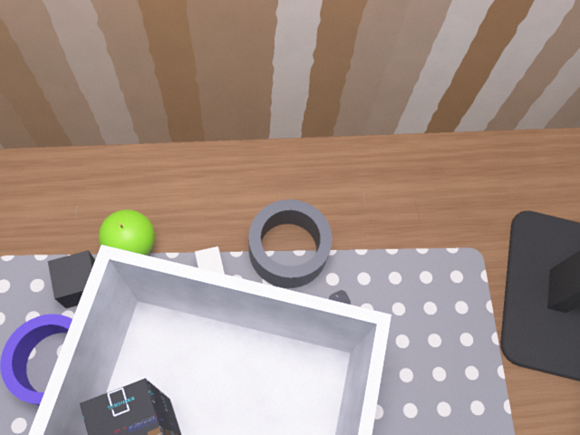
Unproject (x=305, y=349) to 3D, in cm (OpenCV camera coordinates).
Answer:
(2.0, 16.5, 73.2)

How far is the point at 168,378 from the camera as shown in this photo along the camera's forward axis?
0.707 m

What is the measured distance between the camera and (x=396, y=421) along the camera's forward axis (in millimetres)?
708

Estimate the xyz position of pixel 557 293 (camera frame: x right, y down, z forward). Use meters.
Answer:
(0.343, 0.097, 0.749)

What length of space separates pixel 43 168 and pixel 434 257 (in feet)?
1.807

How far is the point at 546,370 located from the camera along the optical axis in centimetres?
73.7

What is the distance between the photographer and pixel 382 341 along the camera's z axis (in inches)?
22.58

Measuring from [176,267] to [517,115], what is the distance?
2.759ft

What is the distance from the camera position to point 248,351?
2.382 ft

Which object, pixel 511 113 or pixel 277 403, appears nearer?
pixel 277 403

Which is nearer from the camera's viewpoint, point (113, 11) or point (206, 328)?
point (206, 328)

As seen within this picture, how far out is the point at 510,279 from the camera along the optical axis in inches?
30.73

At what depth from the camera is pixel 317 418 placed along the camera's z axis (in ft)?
2.299

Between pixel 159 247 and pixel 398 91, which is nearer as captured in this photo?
pixel 159 247

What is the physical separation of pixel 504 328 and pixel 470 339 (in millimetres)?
46

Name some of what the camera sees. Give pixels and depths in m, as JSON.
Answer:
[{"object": "cube", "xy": [71, 277], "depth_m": 0.701}]

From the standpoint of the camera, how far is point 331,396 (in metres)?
0.711

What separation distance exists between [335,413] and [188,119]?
0.608 meters
